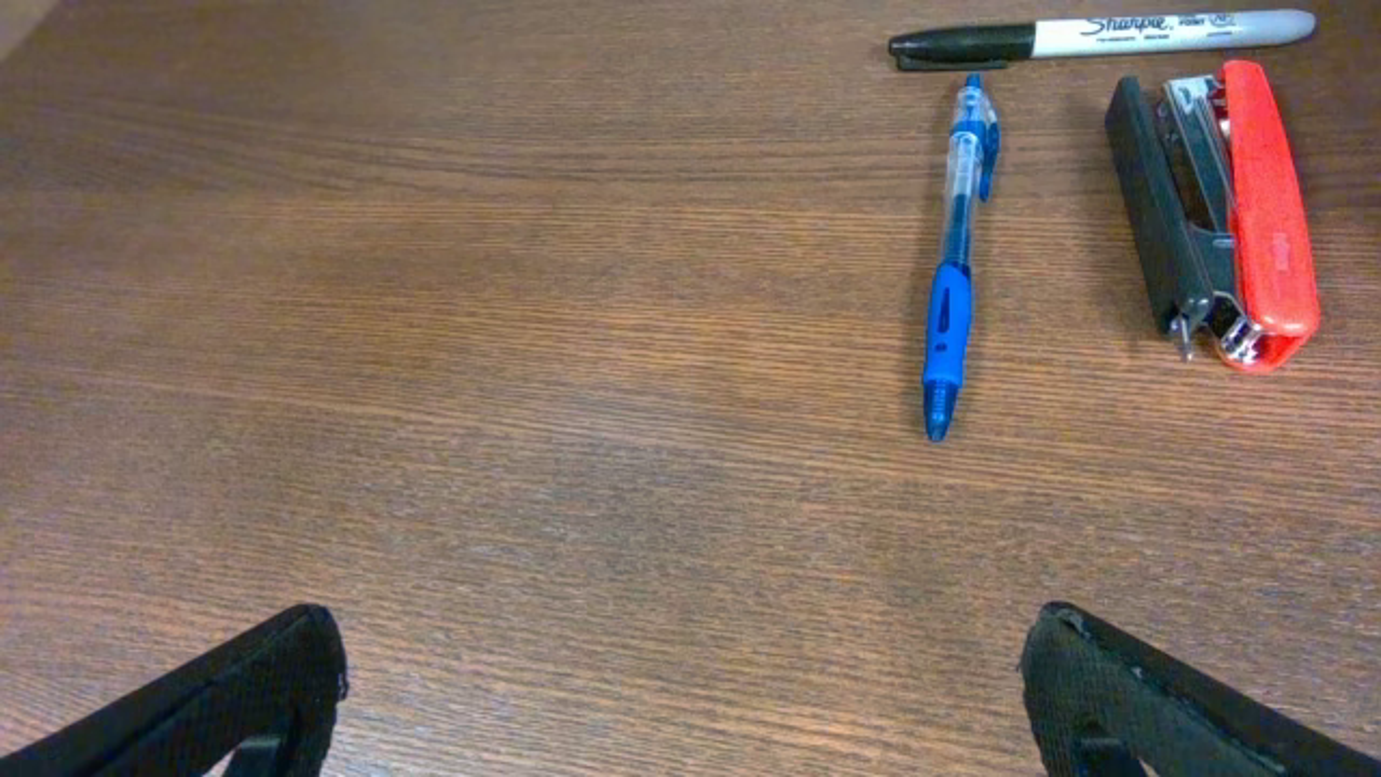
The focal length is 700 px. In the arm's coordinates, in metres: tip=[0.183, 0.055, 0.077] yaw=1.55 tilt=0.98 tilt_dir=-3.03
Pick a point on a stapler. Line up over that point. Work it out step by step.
Stapler: pixel (1196, 132)
Going straight down, the gripper lands at: (758, 705)
Gap right in the picture ≈ 0.140 m
Gap up in the picture ≈ 0.154 m
Picture right, in the arm's axes = (cos(yaw), sin(yaw)) = (cos(1.55), sin(1.55)) = (0.021, 1.000)
Picture up, in the arm's axes = (-sin(yaw), cos(yaw)) = (-1.000, 0.021)
Move = gap right × picture right + gap up × picture up = 0.140 × (0.021, 1.000) + 0.154 × (-1.000, 0.021) = (-0.151, 0.143) m
Goal = tip + move = (0.183, 0.055) + (-0.151, 0.143) = (0.032, 0.198) m
Distance to move = √((-0.151)² + 0.143²) = 0.208 m
Already lined up (within 0.02 m)? 0.208 ≥ 0.02, so no
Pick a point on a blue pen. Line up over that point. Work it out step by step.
Blue pen: pixel (976, 141)
Going straight down, the gripper lands at: (758, 705)
Gap right in the picture ≈ 0.081 m
Gap up in the picture ≈ 0.171 m
Picture right, in the arm's axes = (cos(yaw), sin(yaw)) = (cos(1.55), sin(1.55)) = (0.021, 1.000)
Picture up, in the arm's axes = (-sin(yaw), cos(yaw)) = (-1.000, 0.021)
Move = gap right × picture right + gap up × picture up = 0.081 × (0.021, 1.000) + 0.171 × (-1.000, 0.021) = (-0.169, 0.085) m
Goal = tip + move = (0.183, 0.055) + (-0.169, 0.085) = (0.014, 0.140) m
Distance to move = √((-0.169)² + 0.085²) = 0.189 m
Already lined up (within 0.02 m)? 0.189 ≥ 0.02, so no
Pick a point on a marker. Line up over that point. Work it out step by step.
Marker: pixel (956, 46)
Going straight down, the gripper lands at: (758, 705)
Gap right in the picture ≈ 0.083 m
Gap up in the picture ≈ 0.221 m
Picture right, in the arm's axes = (cos(yaw), sin(yaw)) = (cos(1.55), sin(1.55)) = (0.021, 1.000)
Picture up, in the arm's axes = (-sin(yaw), cos(yaw)) = (-1.000, 0.021)
Move = gap right × picture right + gap up × picture up = 0.083 × (0.021, 1.000) + 0.221 × (-1.000, 0.021) = (-0.219, 0.088) m
Goal = tip + move = (0.183, 0.055) + (-0.219, 0.088) = (-0.036, 0.143) m
Distance to move = √((-0.219)² + 0.088²) = 0.236 m
Already lined up (within 0.02 m)? 0.236 ≥ 0.02, so no
